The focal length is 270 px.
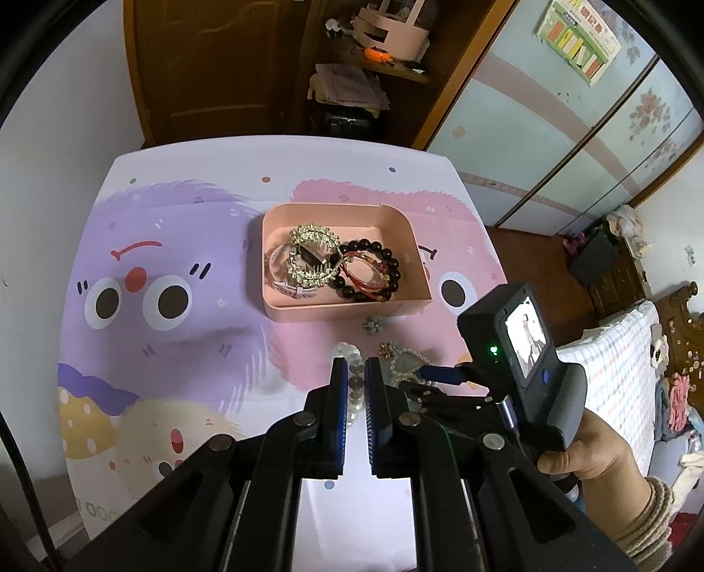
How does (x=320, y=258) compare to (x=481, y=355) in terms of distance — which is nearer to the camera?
(x=481, y=355)

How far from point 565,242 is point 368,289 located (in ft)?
7.67

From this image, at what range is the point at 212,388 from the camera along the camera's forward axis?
240mm

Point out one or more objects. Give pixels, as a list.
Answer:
- pearl strand (354,387)

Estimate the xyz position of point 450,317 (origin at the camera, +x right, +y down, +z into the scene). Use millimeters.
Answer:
(135, 26, 346)

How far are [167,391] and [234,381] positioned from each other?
0.08 meters

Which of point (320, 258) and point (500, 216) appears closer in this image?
point (320, 258)

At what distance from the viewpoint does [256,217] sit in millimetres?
329

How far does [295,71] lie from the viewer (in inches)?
38.06

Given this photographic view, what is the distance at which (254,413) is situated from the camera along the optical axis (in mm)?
243

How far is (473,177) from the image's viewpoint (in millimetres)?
1028

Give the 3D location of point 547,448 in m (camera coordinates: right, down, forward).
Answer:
(0.130, 0.099, 0.123)

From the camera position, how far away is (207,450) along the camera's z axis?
6.2 centimetres

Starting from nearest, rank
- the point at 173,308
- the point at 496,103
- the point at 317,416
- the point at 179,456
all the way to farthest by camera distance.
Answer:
1. the point at 317,416
2. the point at 179,456
3. the point at 173,308
4. the point at 496,103

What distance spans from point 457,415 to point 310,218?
269 mm

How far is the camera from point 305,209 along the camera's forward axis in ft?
1.00

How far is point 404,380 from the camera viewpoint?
286mm

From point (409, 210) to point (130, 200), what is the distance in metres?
0.44
